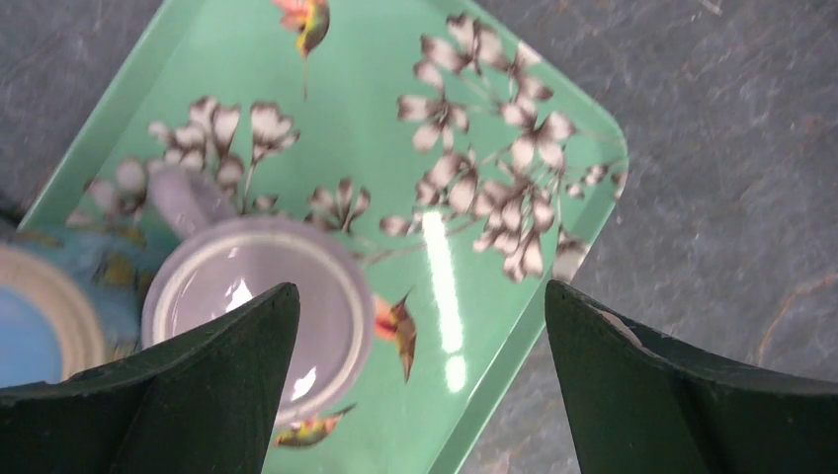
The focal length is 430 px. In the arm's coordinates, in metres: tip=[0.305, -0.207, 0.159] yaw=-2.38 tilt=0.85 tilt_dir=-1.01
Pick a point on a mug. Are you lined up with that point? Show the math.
Mug: pixel (77, 271)
Going straight down, the gripper lands at: (374, 254)
Gap right in the image ≈ -0.125 m
Gap up in the image ≈ 0.006 m, after correcting for the viewing angle (in raw pixels, the point is below the landing spot)
Image right, in the arm's axes = (cos(yaw), sin(yaw)) = (cos(-2.38), sin(-2.38)) = (-0.724, -0.690)
Image up, in the arm's axes = (-sin(yaw), cos(yaw)) = (0.690, -0.724)
Move = gap right * image right + gap up * image up = -0.125 * (-0.724, -0.690) + 0.006 * (0.690, -0.724) = (0.095, 0.082) m
Target = tip + move = (0.305, -0.207) + (0.095, 0.082) = (0.400, -0.125) m
Length of the move = sqrt(0.095^2 + 0.082^2) = 0.125 m
Lined up (within 0.02 m)? 0.125 >= 0.02, so no
